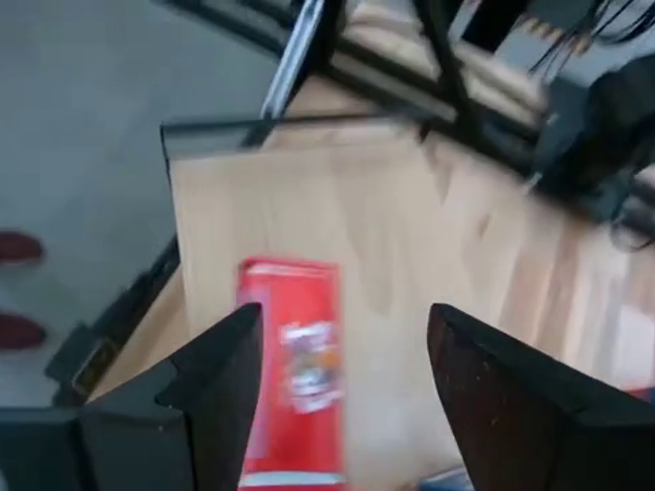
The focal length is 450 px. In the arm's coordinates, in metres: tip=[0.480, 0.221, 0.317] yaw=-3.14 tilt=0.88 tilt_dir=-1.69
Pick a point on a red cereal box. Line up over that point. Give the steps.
Red cereal box: pixel (294, 457)
Spot straight below the gripper: (314, 375)
Offset right in the picture ≈ -0.007 m
Offset up in the picture ≈ -0.027 m
Picture right, in the arm's axes = (cos(yaw), sin(yaw)) = (cos(-3.14), sin(-3.14)) = (-1.000, -0.002)
Picture up, in the arm's axes = (-sin(yaw), cos(yaw)) = (0.002, -1.000)
Move = offset right × picture right + offset up × picture up = -0.007 × (-1.000, -0.002) + (-0.027) × (0.002, -1.000) = (0.007, 0.027) m
New position = tip + move = (0.480, 0.221) + (0.007, 0.027) = (0.487, 0.248) m
Length of the move = √(0.007² + 0.027²) = 0.028 m
Lined up to begin with (within 0.02 m)? 0.028 ≥ 0.02, so no
